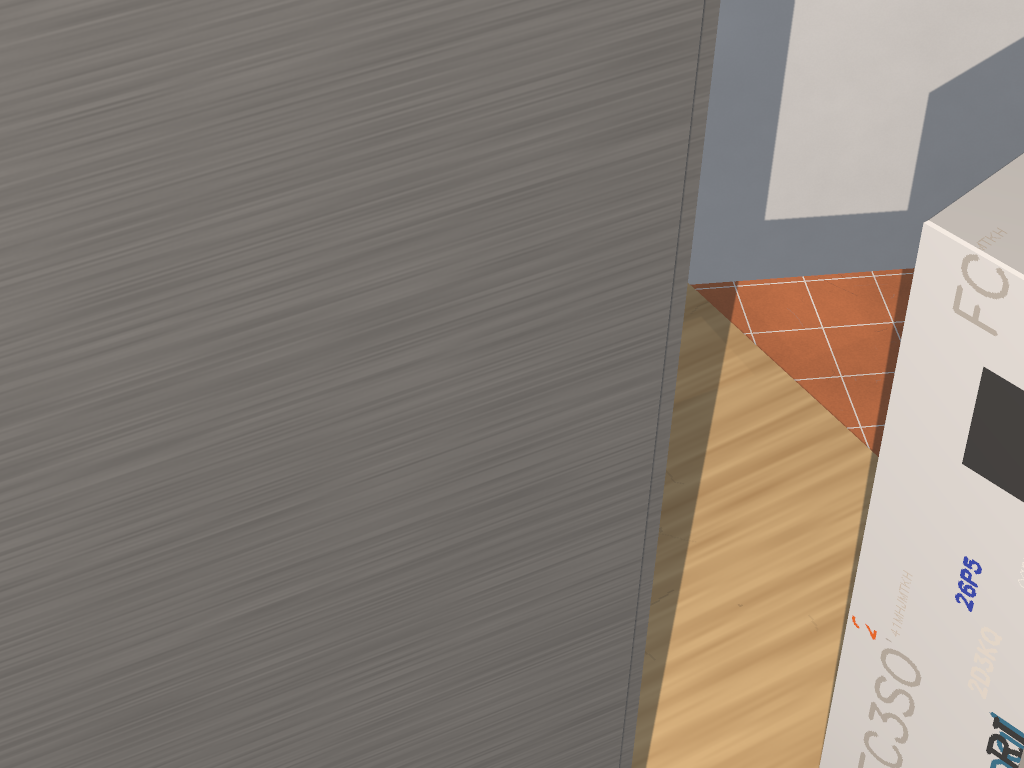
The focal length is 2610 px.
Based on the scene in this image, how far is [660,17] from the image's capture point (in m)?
0.50

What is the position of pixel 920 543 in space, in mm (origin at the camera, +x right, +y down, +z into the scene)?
(108, 42, 692)

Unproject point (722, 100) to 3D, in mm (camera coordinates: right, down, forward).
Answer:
(95, -128, 1175)

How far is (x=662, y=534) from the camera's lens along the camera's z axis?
85.1 centimetres

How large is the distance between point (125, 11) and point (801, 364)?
51.4 centimetres

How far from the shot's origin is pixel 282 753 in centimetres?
58.3

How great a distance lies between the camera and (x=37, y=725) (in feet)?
1.76

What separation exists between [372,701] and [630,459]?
8.0 cm

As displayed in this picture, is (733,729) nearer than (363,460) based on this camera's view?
No

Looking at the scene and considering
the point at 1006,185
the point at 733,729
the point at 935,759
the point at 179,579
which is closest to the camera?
the point at 179,579

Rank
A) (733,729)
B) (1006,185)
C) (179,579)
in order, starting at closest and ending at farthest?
(179,579)
(1006,185)
(733,729)

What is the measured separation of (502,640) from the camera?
599mm

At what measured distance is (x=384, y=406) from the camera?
529 millimetres

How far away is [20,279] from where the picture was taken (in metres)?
0.46

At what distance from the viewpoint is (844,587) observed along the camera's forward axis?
0.84m

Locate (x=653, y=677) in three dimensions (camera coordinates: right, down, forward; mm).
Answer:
(44, 91, 805)

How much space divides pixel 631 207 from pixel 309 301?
7.2cm

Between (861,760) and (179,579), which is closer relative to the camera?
(179,579)

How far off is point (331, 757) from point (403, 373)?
11.2 cm

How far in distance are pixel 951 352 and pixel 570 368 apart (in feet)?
0.45

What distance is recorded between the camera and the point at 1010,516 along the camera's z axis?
26.06 inches

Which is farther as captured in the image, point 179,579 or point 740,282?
point 740,282

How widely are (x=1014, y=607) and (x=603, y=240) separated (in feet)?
0.67
